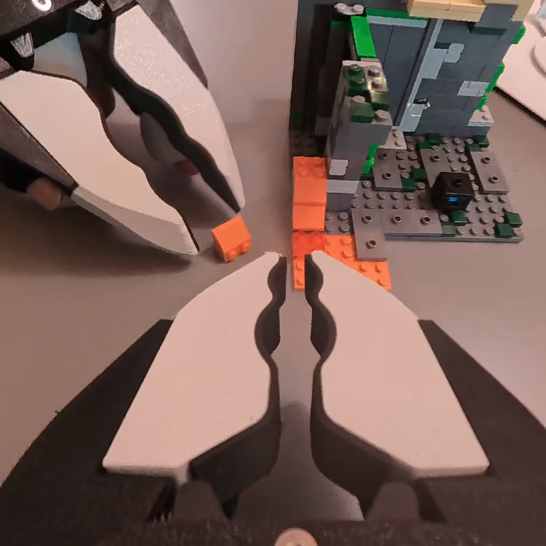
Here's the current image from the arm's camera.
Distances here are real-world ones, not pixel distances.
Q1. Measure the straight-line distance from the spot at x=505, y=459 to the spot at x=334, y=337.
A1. About 4.0 centimetres.

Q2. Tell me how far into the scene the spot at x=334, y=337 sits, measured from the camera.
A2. Looks like 8.9 centimetres.

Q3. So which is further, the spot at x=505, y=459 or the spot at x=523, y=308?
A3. My answer is the spot at x=523, y=308.

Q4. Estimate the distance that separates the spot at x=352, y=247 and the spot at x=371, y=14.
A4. My estimate is 11.2 centimetres.

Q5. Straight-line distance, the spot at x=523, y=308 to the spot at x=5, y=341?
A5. That's roughly 24.0 centimetres.

